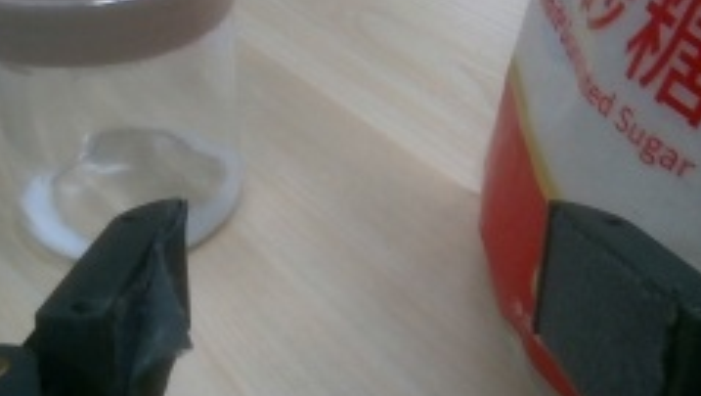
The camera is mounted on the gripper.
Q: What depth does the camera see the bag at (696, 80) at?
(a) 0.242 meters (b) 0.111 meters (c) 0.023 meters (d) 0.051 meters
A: (b) 0.111 meters
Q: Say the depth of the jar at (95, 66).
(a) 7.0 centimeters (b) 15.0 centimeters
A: (b) 15.0 centimeters
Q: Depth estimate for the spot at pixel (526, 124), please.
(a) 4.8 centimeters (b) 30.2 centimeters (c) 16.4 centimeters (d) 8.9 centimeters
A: (c) 16.4 centimeters
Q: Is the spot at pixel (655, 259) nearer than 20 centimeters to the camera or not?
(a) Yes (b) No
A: (a) Yes
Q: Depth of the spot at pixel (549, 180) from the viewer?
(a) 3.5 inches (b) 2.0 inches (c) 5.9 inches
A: (c) 5.9 inches
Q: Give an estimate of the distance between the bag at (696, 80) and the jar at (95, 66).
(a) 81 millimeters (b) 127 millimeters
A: (b) 127 millimeters
